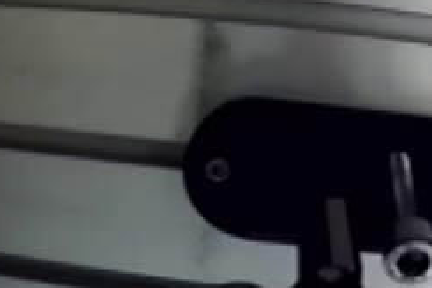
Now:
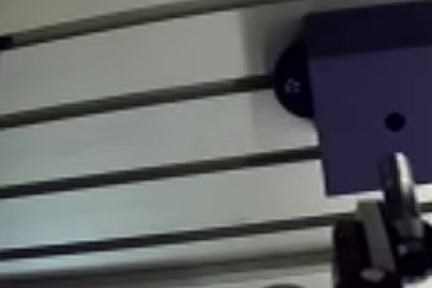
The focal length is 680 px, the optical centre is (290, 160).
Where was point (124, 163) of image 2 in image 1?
out of view
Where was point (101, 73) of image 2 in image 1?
out of view
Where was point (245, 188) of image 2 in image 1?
out of view
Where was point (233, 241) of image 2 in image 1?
out of view
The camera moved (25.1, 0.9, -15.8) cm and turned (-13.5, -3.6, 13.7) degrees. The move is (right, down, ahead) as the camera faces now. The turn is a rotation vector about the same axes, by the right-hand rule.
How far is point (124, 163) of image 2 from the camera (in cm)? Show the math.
In image 1: out of view, so can't triangulate
Depth by eye ≈ 41.1 cm
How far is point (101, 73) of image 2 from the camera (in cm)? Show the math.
In image 1: out of view, so can't triangulate
Depth by eye ≈ 38.1 cm
